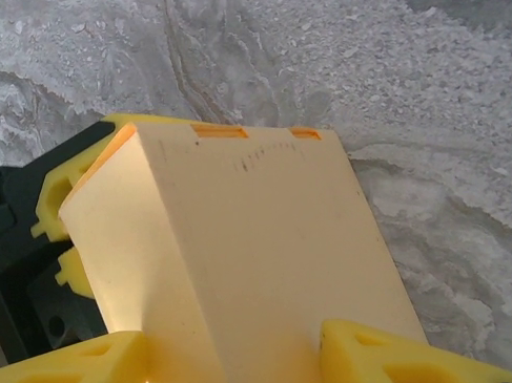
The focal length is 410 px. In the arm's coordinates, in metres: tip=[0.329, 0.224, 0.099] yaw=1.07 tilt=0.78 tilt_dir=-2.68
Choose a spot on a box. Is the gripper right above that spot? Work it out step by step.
Box: at (245, 249)
Spot straight below the gripper: (231, 342)
Error right in the picture ≈ 0.002 m
Error up in the picture ≈ 0.022 m
Picture right, in the arm's axes = (cos(yaw), sin(yaw)) = (cos(1.07), sin(1.07)) = (0.480, 0.877)
Picture up, in the arm's axes = (-sin(yaw), cos(yaw)) = (-0.877, 0.480)
Move = error right × picture right + error up × picture up = 0.002 × (0.480, 0.877) + 0.022 × (-0.877, 0.480) = (-0.018, 0.012) m
Goal = tip + move = (0.329, 0.224) + (-0.018, 0.012) = (0.311, 0.236) m
Length of the move = √((-0.018)² + 0.012²) = 0.022 m
Lined up (within 0.02 m)? 0.022 ≥ 0.02, so no
